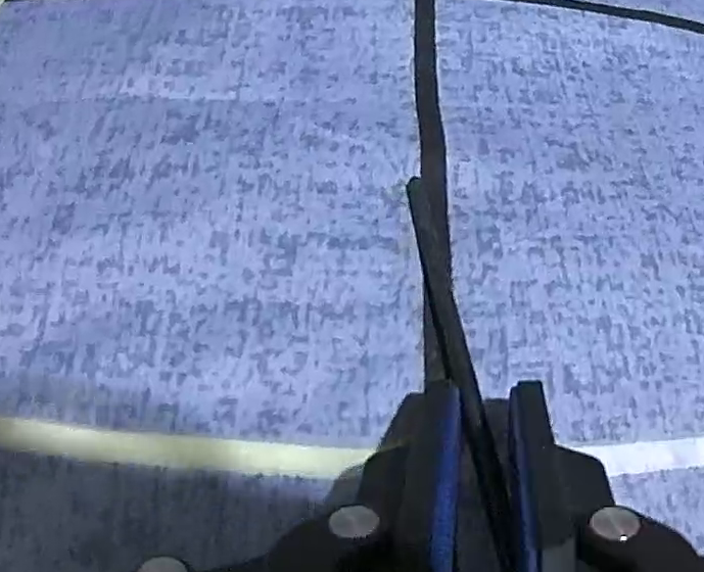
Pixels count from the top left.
Operator: what is distance of the surface at (114, 349) to the camera
Robot: approx. 0.130 m
Operator: Which is the far one, the surface at (513, 402) or the surface at (452, 311)?
Robot: the surface at (452, 311)
Operator: How much distance lies between the surface at (114, 349) and the surface at (513, 402), point to point?
Robot: approx. 0.083 m
Operator: Let me check the distance from the surface at (43, 479) to the surface at (289, 38).
Robot: approx. 0.139 m
Operator: Kindly provide the distance between the surface at (452, 311) and the surface at (314, 406).
Robot: approx. 0.037 m
Operator: Find the depth of the surface at (43, 479).
Robot: approx. 0.115 m
Operator: Distance of the surface at (289, 38) from the lens?
Robot: approx. 0.181 m
Operator: Am I right that the surface at (314, 406) is closer to the camera than the surface at (217, 97), or not?
Robot: yes
